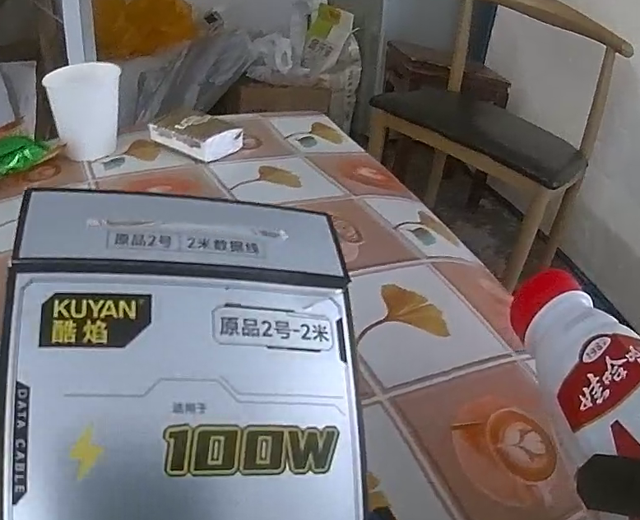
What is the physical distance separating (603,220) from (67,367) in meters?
1.487

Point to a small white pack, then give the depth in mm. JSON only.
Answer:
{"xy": [197, 136], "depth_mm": 449}

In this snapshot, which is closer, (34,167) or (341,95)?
(34,167)

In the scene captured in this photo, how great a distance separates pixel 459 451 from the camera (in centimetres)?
21.9

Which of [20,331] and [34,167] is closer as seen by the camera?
[20,331]

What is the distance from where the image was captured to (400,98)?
1020 millimetres

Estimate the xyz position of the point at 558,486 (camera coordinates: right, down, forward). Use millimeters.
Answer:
(123, 98, 211)

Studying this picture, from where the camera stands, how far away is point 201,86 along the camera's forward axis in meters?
1.320

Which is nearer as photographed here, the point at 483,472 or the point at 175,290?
the point at 175,290

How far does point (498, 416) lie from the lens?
0.794 ft

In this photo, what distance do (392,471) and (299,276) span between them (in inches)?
4.84

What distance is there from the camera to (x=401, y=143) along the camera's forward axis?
1.490 metres

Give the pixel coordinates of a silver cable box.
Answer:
[181,494]

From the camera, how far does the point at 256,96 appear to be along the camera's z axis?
1.467 meters

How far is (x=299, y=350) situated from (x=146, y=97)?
1.551 metres

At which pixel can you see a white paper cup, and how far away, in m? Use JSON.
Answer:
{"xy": [82, 111], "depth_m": 0.411}

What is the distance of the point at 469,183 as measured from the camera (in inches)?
66.50

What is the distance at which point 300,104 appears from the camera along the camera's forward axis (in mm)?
1534

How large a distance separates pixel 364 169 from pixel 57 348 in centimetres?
42.1

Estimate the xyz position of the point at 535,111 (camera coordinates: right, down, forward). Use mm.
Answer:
(715, -509, 1505)

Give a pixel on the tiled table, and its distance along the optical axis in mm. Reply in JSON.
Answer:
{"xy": [436, 362], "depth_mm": 269}
